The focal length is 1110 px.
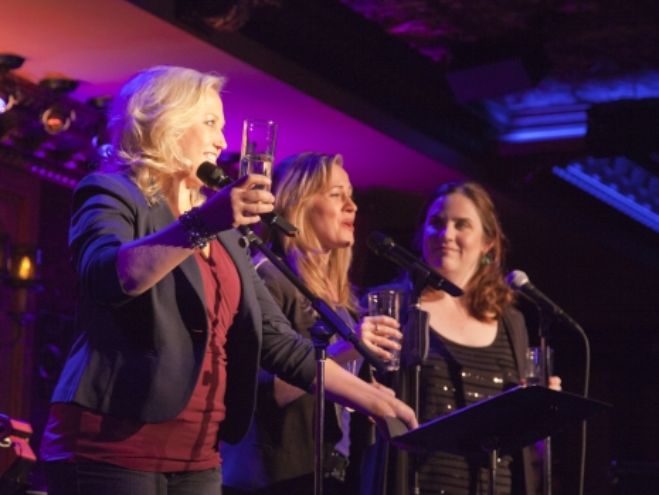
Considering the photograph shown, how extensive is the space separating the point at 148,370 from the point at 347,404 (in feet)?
2.41

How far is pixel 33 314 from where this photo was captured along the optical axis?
22.4 feet

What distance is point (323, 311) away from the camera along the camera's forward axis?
8.58 feet

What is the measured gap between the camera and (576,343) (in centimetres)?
1127

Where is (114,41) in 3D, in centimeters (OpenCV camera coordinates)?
(-108, -103, 557)

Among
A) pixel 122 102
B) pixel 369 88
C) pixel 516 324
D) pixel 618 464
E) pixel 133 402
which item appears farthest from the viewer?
pixel 369 88

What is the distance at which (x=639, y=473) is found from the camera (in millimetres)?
5808

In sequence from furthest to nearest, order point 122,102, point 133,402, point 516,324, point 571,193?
point 571,193 > point 516,324 > point 122,102 > point 133,402

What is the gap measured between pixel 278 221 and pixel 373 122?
15.6 ft

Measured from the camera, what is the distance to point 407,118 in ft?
23.8

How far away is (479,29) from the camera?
692 centimetres

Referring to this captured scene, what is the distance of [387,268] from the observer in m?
10.6

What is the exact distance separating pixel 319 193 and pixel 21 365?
12.4 feet

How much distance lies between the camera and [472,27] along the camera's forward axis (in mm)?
6902

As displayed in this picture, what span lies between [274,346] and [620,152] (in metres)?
5.15

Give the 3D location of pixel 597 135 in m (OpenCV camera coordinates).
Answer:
(1.77, -0.74, 7.40)

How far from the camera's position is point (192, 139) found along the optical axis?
2.47 m

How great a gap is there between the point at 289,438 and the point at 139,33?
2916mm

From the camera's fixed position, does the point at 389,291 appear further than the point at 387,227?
No

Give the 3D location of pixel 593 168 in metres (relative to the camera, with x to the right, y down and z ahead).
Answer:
(2.19, -0.66, 9.30)

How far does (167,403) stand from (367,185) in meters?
6.44

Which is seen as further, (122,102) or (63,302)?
(63,302)
